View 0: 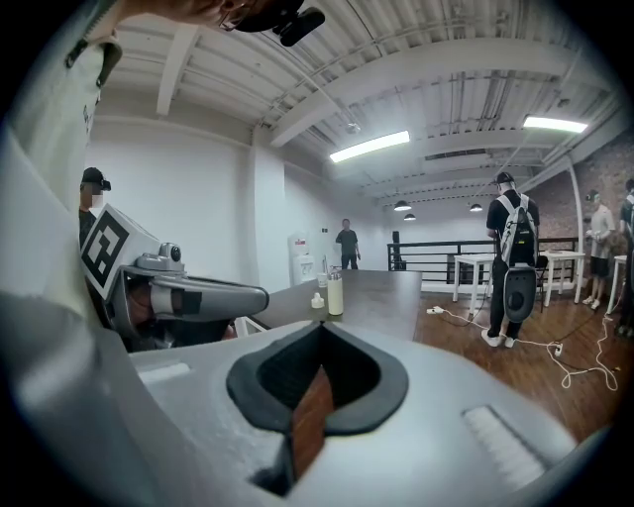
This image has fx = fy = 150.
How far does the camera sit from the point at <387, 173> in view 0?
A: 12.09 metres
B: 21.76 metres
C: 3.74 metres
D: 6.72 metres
C: 3.74 metres
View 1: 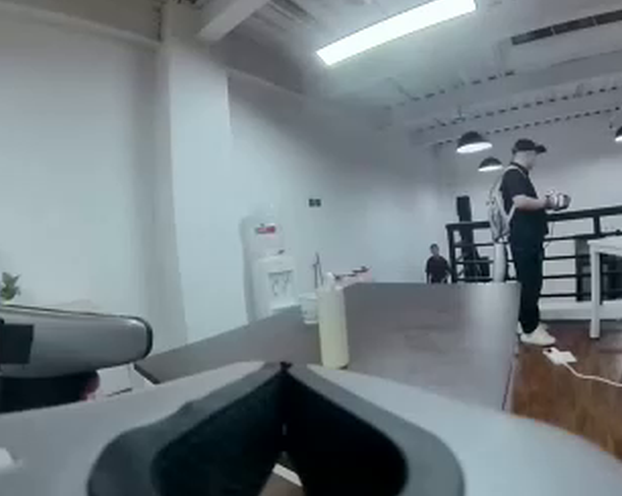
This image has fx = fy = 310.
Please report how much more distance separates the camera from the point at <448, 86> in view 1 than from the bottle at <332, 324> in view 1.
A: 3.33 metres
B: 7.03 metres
A: 3.33 metres
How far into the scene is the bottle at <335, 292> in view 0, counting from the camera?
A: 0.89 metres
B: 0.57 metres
B: 0.57 metres
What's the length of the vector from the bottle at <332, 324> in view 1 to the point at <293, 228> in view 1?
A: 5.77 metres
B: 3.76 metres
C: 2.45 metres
C: 2.45 metres
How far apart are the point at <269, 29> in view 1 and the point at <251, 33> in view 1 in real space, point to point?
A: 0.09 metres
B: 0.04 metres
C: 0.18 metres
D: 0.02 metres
C: 0.18 metres
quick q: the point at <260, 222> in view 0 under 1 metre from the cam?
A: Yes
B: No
B: No
